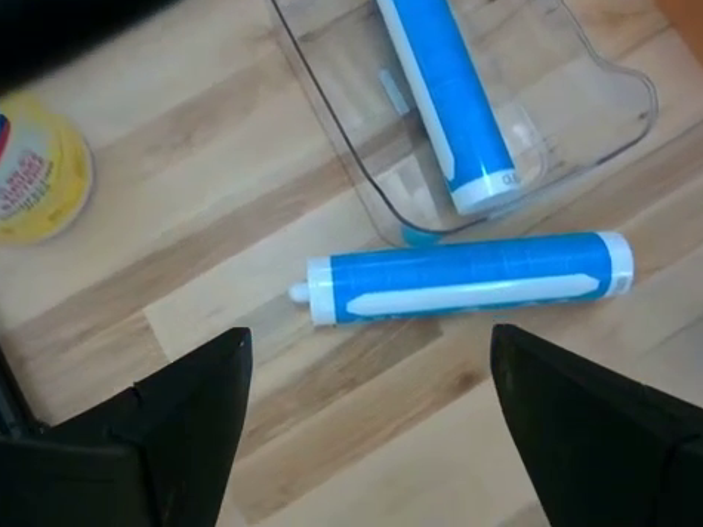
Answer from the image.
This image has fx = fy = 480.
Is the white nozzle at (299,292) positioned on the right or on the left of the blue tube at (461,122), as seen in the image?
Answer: left
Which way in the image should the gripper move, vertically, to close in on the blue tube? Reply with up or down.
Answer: up
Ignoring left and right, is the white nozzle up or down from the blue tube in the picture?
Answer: down
